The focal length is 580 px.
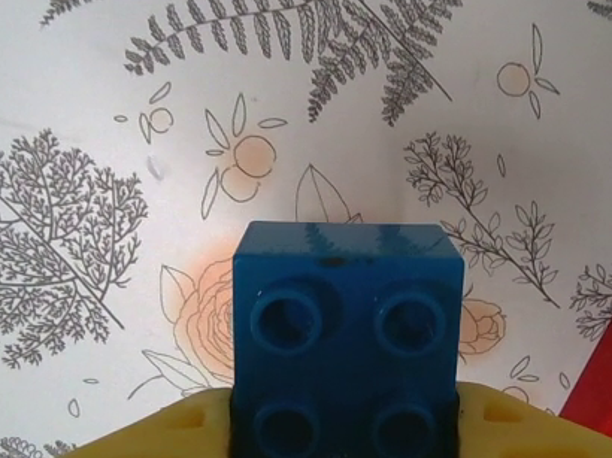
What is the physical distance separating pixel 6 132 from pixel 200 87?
5.0 centimetres

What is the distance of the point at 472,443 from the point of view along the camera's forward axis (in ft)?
0.24

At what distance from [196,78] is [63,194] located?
0.04 m

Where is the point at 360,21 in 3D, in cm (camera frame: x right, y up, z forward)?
(1.3, 5.0, 13.7)

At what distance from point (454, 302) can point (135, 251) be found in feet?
0.32

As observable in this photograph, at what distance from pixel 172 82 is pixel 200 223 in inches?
1.40

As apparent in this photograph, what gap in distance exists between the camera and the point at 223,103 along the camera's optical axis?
142 mm

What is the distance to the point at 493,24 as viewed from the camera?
136 mm

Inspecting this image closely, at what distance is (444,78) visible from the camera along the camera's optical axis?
0.459 ft

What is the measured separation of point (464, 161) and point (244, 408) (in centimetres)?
8.8

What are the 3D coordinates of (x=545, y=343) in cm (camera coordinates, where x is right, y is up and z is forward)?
(6.5, -3.1, 15.7)

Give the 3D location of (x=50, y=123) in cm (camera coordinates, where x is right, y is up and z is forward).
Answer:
(-6.3, 2.6, 14.5)

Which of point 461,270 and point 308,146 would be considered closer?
point 461,270

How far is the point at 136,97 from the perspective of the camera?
0.14 m

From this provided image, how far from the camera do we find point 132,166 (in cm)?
14.7

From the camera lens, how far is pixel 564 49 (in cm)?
13.7

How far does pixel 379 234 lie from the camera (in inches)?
3.67

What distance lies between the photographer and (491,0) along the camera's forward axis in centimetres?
13.5

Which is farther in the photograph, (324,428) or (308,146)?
(308,146)

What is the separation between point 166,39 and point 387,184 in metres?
0.06
